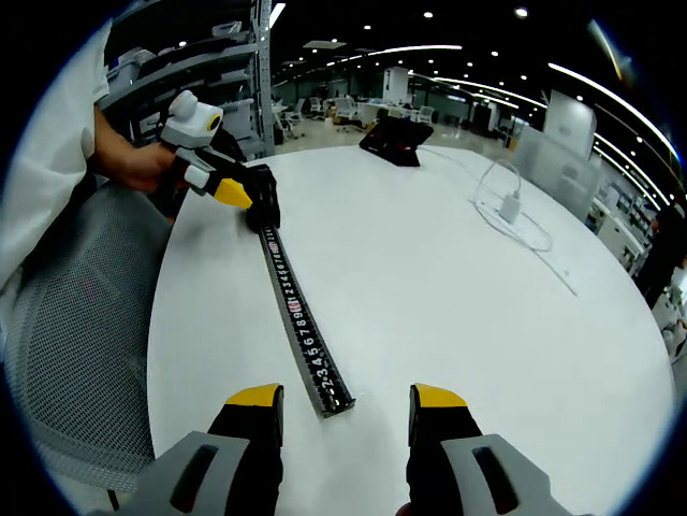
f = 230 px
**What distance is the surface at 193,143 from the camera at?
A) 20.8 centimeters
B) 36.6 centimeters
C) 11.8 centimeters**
A

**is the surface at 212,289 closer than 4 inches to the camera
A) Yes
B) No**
B

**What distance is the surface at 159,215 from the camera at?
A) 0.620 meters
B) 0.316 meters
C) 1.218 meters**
B

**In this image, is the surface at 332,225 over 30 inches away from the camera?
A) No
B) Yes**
A

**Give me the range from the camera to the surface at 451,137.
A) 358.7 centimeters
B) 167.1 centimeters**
A

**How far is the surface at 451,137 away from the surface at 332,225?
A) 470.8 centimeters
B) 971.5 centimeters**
A

